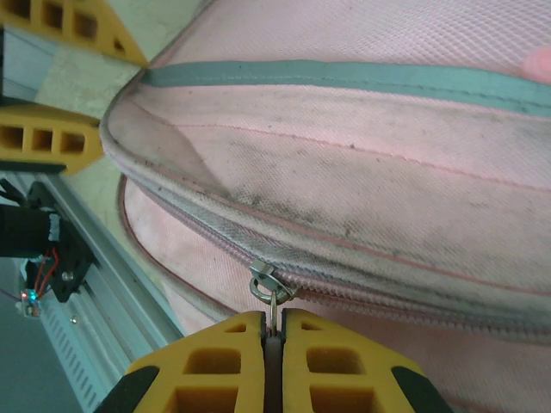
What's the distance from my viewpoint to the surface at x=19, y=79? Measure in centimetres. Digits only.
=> 59.2
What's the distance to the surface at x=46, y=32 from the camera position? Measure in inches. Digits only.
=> 5.5
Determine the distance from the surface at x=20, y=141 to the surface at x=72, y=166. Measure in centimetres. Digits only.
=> 2.3
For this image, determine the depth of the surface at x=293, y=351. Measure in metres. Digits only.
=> 0.069
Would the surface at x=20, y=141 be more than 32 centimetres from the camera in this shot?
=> no
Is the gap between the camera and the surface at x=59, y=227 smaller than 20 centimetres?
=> no
